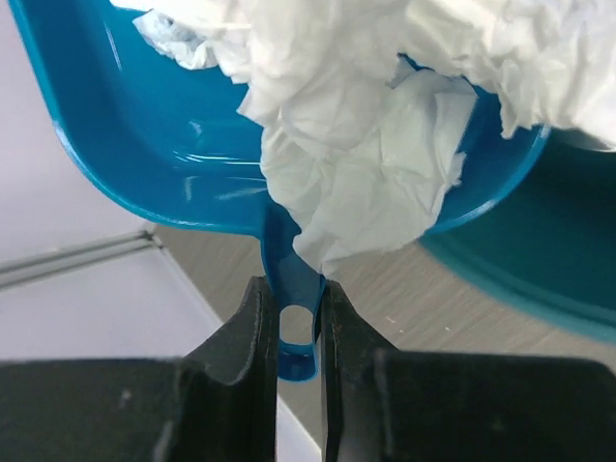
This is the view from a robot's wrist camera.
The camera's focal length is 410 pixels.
At what distance from the camera does the spot at column 419, row 127 appear (cm)? A rough figure will do. Digits only. -> 9
In this picture, how far from the camera is the spot at column 265, row 317 (cm)? A rough figure will do. Digits only. -> 10
For this image, is the spot at column 396, row 23 less than 10 cm away from the camera? -> yes
Figure out whether the spot at column 336, row 119 or the spot at column 40, row 100 is nearer the camera. -> spot at column 336, row 119
